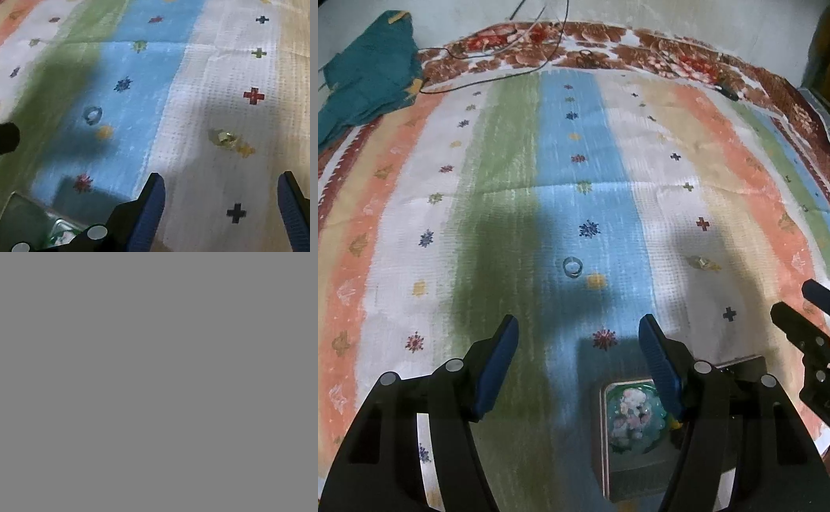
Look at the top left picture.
> The metal jewelry box near (17, 215) and point (81, 56): which is further from the camera?
Point (81, 56)
> At what distance from the camera does point (265, 242) appear in cm?
17.8 cm
> From where this photo was taken, how far away is point (211, 179) in cm?
21.8 cm
> Which is further into the scene, point (76, 111) or point (256, 89)?
Point (76, 111)
> For this image, is point (244, 76) less than 16 cm away from the camera?
No
> What's the as-the-crow-flies distance from point (244, 76) to the metal jewelry box near (17, 215) in cm?
24.3 cm
